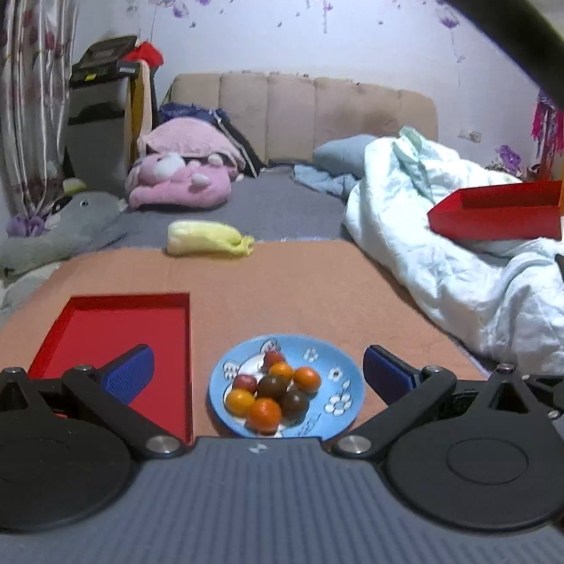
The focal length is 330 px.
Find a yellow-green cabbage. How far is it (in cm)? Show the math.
Location: (208, 245)
Edge pixels: (167, 238), (254, 239)
Span in the image = sqrt((254 - 167)**2 + (239 - 238)**2) = 87 px
Physical span ~ 21.5 cm
Distance = focal length * physical span / span in the image = 330 * 21.5 / 87 = 81.6 cm
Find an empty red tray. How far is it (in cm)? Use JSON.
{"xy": [117, 330], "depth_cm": 51.7}
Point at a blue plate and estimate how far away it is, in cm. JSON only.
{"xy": [340, 382], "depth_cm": 42.2}
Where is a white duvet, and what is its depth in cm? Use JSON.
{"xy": [477, 269], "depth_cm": 52.2}
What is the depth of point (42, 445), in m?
0.050
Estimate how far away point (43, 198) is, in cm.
136.0
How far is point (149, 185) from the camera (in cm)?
111.0
